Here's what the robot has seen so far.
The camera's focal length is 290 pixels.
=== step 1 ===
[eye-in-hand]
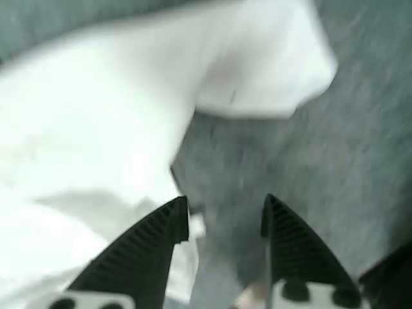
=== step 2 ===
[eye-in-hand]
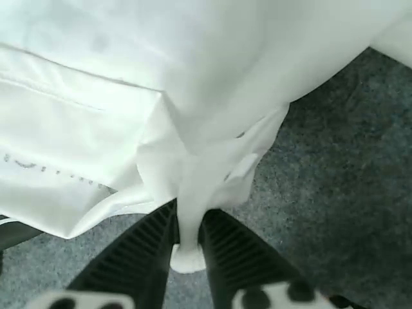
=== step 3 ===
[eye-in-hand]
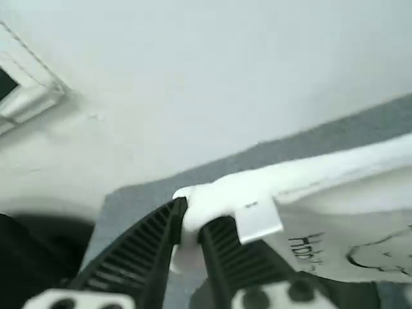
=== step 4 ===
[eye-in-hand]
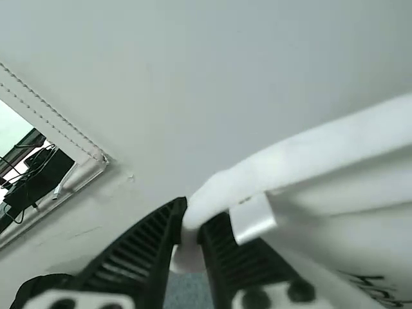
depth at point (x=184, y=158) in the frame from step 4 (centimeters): 63.1
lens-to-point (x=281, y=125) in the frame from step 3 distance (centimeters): 51.7
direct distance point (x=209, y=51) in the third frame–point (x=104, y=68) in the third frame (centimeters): 17.2
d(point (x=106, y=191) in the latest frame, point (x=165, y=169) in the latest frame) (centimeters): 15.9
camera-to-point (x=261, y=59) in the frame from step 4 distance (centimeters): 50.9
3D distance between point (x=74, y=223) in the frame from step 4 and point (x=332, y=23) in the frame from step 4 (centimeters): 72.4
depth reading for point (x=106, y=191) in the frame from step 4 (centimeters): 69.0
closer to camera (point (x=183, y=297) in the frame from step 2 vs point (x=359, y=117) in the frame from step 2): point (x=359, y=117) in the frame from step 2
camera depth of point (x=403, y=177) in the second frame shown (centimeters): 18.4
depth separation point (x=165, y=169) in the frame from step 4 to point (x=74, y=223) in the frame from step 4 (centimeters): 10.5
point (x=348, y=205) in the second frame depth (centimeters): 19.1
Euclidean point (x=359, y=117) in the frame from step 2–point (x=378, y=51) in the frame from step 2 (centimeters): 4.0
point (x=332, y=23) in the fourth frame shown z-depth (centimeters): 46.7
